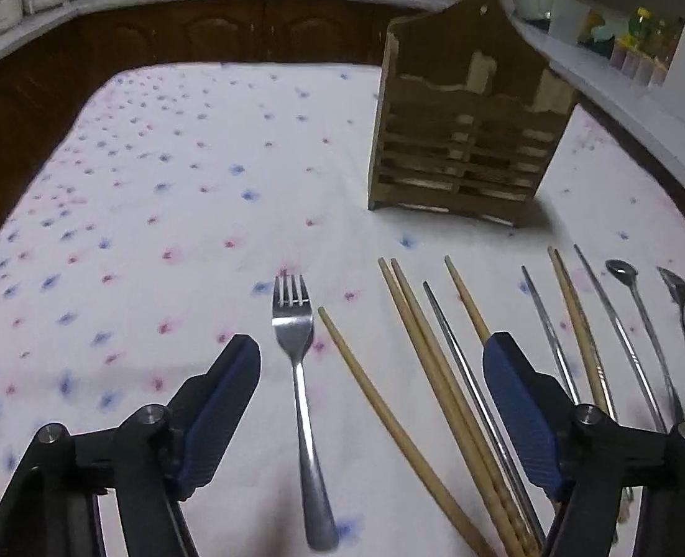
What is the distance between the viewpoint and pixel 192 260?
0.257 meters

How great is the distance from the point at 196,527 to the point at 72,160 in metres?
0.366

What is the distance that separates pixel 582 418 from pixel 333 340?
0.170 m

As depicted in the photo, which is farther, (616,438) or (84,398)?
(84,398)

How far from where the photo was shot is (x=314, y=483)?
17.3 cm

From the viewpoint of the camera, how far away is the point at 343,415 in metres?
0.199

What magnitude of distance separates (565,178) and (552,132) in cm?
17.5

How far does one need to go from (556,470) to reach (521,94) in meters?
0.312

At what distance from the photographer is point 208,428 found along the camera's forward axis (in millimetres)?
81

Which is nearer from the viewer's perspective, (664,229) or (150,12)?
(664,229)

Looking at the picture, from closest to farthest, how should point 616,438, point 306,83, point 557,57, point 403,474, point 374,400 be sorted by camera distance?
point 616,438, point 403,474, point 374,400, point 306,83, point 557,57

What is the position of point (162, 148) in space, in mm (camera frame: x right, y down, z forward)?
(-186, -128, 345)

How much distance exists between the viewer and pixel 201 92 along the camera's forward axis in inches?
17.20

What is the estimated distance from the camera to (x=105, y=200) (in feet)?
0.939

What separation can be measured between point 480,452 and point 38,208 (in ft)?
1.314

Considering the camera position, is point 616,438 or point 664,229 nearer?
point 616,438

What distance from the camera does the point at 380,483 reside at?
175mm

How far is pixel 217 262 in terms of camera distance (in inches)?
10.18

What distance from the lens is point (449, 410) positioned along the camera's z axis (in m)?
0.204

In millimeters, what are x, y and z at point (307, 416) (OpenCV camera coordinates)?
(-19, 74, 196)

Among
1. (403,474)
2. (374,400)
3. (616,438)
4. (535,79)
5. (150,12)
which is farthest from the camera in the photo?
(150,12)

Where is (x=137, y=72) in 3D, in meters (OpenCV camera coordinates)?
(-0.321, -0.301, 0.461)

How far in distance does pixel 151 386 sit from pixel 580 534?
211 mm
